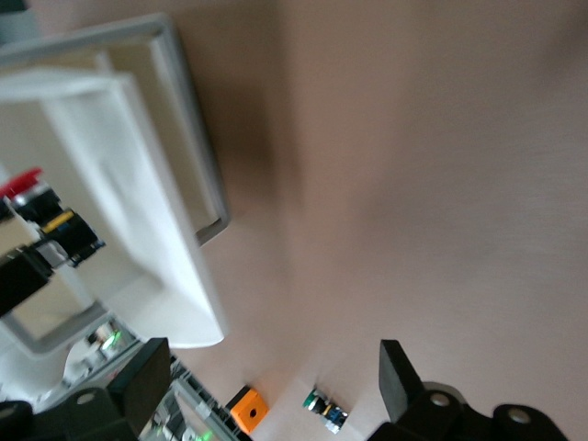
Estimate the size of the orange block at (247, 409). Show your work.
True size ≈ 8.9 cm
Edge pixels: (235, 397), (259, 421)
Apparent size = √((259 - 235)² + (421 - 397)²) = 34 px
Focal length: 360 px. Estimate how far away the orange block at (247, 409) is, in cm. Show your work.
Depth = focal length × true size / apparent size = 360 × 8.9 / 34 = 94.2 cm
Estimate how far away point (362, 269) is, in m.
0.396
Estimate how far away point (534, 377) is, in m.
0.313
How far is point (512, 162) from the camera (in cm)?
23.7
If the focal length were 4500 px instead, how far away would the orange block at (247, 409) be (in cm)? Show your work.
Depth = focal length × true size / apparent size = 4500 × 8.9 / 34 = 1177.9 cm
